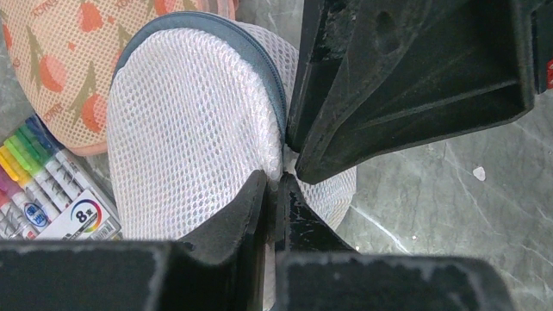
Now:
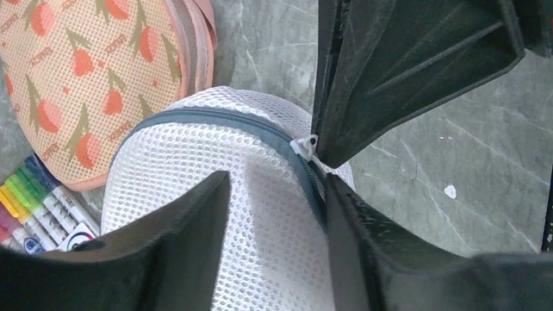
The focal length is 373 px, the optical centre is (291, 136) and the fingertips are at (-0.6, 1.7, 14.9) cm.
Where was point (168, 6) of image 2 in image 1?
out of view
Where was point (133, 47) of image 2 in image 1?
[147, 4]
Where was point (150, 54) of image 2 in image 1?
[166, 12]
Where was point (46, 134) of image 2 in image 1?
[49, 93]
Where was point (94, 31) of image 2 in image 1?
out of view
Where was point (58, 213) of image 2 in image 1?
[61, 178]
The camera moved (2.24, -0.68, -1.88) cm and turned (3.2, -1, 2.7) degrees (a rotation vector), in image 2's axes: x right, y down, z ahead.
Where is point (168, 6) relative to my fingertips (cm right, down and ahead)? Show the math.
Match in image 1: out of view, so can't triangulate
Estimated depth: about 30.1 cm
Right of the camera = (x - centre x) * depth / focal length = (168 - 291) * 30.1 / 373 = -9.9 cm
Down from the camera = (y - centre y) * depth / focal length = (6 - 136) * 30.1 / 373 = -10.5 cm
From the fingertips = (right, down, depth) - fingertips = (-9.9, -10.5, 30.1) - (-0.6, 1.7, 14.9) = (-9.3, -12.2, 15.2) cm
Would closing now pinch that exact spot? no
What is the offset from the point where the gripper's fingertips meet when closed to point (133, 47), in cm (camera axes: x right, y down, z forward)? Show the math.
Match in image 1: (147, 4)
Lens distortion: small
With the camera's turn undone = (147, 4) rotated by (-3.2, 1, -2.7) degrees = (151, 34)
Shift in x = 151 - 133 = 18 px
Pixels from centre = 151 - 291 = -140 px
Depth = (focal length * move right - pixels from centre * move ahead) / shift = (373 * 2.24 - (-140) * (-1.88)) / 18 = (835.52 - 263.2) / 18 = 572.32 / 18 = 31.8 cm
Right of the camera = (x - centre x) * depth / focal length = (133 - 291) * 31.8 / 373 = -13.5 cm
Down from the camera = (y - centre y) * depth / focal length = (47 - 136) * 31.8 / 373 = -7.6 cm
From the fingertips = (right, down, depth) - fingertips = (-13.5, -7.6, 31.8) - (-0.6, 1.7, 14.9) = (-12.9, -9.3, 16.9) cm
Would closing now pinch that exact spot? no
